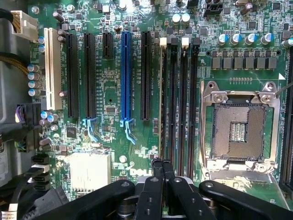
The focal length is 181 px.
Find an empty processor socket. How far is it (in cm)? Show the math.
Location: (238, 130)
Endpoints: (237, 159), (240, 104)
Size in the image = √((240 - 237)² + (159 - 104)²) = 55 px
Physical size ≈ 5.7 cm
Depth = focal length · physical size / size in the image = 181 · 5.7 / 55 = 18.8 cm
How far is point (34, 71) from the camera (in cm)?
20.0
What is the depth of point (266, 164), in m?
0.18
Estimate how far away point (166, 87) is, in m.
0.19
